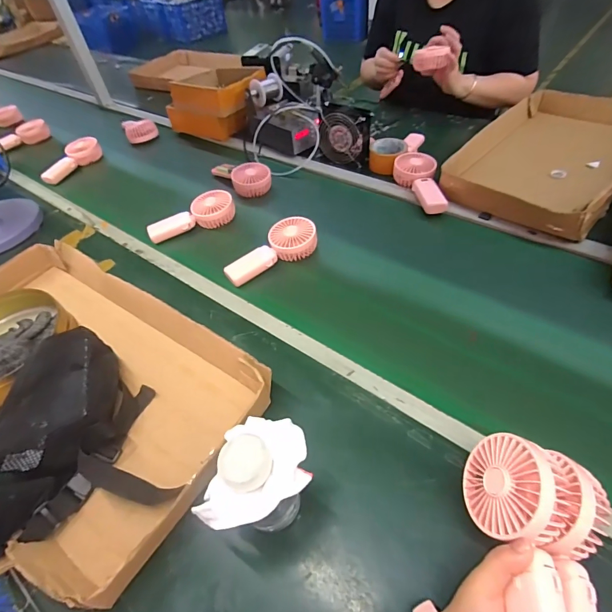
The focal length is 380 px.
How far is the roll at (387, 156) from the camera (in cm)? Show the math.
Endpoints: (369, 151), (407, 151)
Actual span: about 8.8 cm
Span in pixels = 407 - 369 = 38 px
Distance = focal length * actual span / span in pixels = 380 * 8.8 / 38 = 88.0 cm
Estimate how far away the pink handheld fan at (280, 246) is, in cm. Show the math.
Endpoints: (223, 269), (316, 229)
Actual span: about 18.6 cm
Span in pixels = sqrt((316 - 223)^2 + (269 - 229)^2) = 101 px
Distance = focal length * actual span / span in pixels = 380 * 18.6 / 101 = 70.0 cm
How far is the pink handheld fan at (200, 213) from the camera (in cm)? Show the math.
Endpoints: (146, 232), (234, 202)
Actual span: about 19.8 cm
Span in pixels = sqrt((234 - 146)^2 + (232 - 202)^2) = 93 px
Distance = focal length * actual span / span in pixels = 380 * 19.8 / 93 = 80.9 cm
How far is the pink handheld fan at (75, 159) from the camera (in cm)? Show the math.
Endpoints: (40, 177), (99, 143)
Actual span: about 18.7 cm
Span in pixels = sqrt((99 - 40)^2 + (177 - 143)^2) = 68 px
Distance = focal length * actual span / span in pixels = 380 * 18.7 / 68 = 104.5 cm
